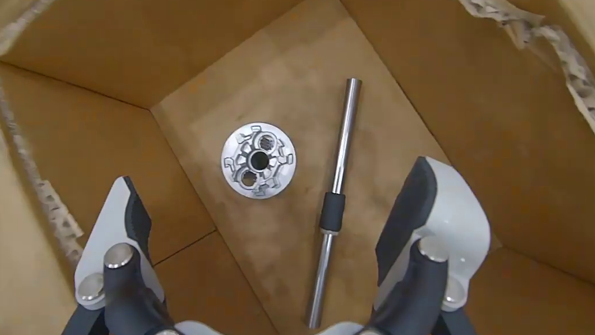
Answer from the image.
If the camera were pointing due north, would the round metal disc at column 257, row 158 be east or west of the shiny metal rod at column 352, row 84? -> West.
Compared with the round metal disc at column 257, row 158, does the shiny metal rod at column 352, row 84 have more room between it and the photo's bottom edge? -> Yes.
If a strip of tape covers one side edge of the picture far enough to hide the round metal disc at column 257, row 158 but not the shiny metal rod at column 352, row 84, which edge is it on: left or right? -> Left.
